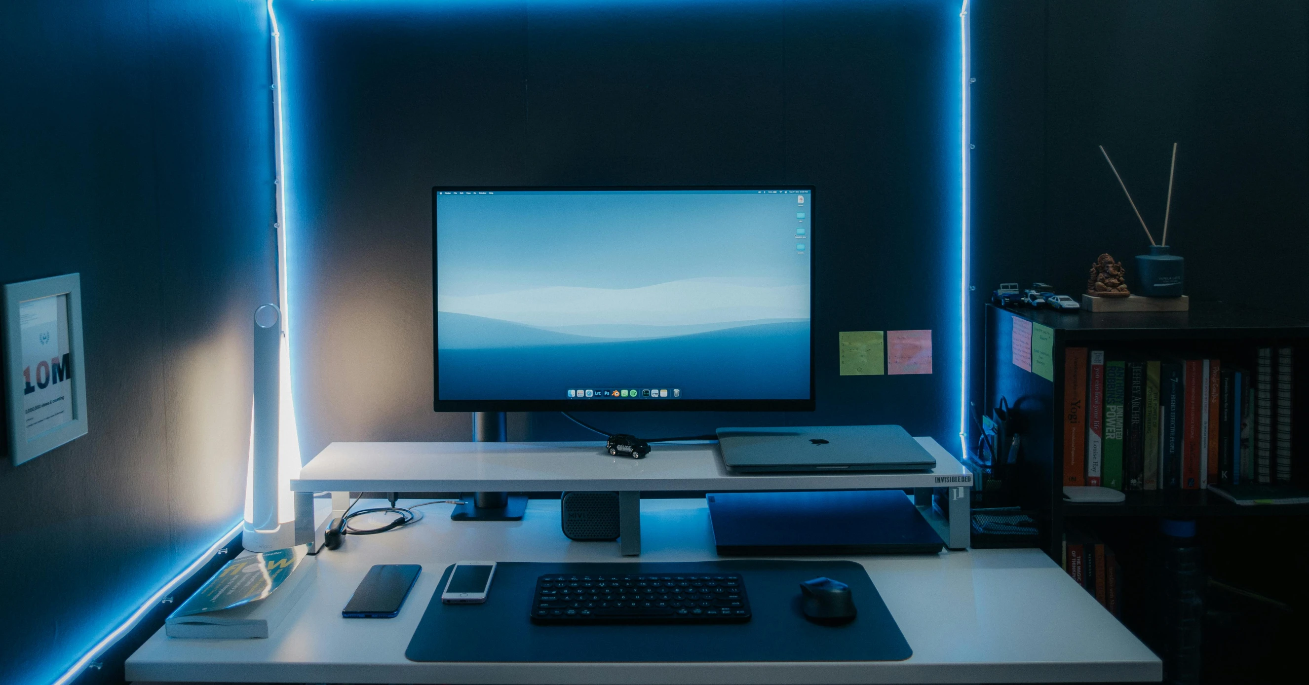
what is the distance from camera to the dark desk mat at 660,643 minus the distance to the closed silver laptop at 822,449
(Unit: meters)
-0.30 m.
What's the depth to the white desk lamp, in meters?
1.72 m.
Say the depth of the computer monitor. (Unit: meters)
1.79 m.
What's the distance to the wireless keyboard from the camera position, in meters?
1.55 m.
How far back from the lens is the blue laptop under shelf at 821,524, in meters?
1.80 m.
